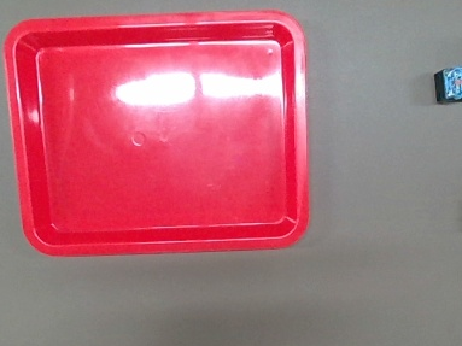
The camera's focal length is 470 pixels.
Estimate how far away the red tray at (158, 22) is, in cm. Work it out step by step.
Real size ≈ 33.2 cm
Edges: (12, 138), (307, 128)
Apparent size = √((307 − 12)² + (138 − 128)²) = 295 px
Depth = focal length × real size / apparent size = 470 × 33.2 / 295 = 52.9 cm
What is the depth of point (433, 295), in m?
0.59
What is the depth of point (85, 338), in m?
0.59
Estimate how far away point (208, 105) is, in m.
0.55
